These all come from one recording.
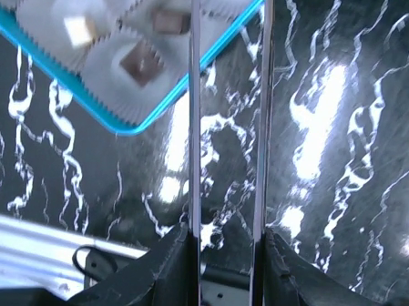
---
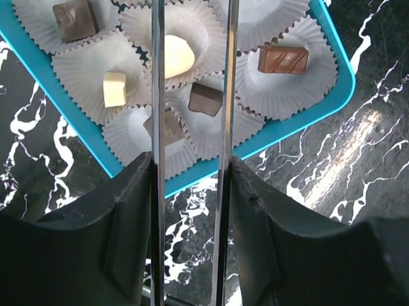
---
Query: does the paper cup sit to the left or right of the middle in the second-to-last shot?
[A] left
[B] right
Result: A
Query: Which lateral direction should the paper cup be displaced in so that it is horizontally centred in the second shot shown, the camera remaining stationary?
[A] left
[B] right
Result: A
